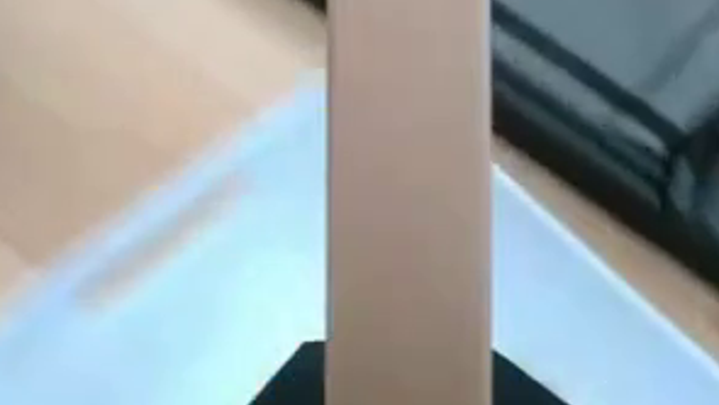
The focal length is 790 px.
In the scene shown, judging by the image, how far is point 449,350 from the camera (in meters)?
0.068

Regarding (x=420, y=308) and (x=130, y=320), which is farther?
(x=130, y=320)

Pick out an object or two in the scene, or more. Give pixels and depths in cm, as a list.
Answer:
- tan block [405, 369]: 6.8 cm

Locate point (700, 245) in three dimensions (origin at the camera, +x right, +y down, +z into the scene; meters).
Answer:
(0.125, 0.016, 0.300)

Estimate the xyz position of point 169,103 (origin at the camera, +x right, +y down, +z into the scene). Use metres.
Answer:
(-0.068, -0.035, 0.277)

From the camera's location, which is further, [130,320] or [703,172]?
[703,172]

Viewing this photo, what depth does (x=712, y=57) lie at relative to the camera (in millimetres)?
1811

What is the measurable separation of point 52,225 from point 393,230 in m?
0.197

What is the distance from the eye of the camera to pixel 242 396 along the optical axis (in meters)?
0.227

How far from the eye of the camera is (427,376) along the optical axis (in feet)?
0.223

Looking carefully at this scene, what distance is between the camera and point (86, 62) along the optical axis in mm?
274

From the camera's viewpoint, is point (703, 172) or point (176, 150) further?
point (703, 172)

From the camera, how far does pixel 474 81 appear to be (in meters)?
0.072

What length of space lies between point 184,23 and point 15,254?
0.113 metres

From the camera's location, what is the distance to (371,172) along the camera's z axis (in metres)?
0.070

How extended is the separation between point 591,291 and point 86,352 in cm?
16.8

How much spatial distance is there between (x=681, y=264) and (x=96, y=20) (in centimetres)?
23.8

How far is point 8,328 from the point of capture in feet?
0.713
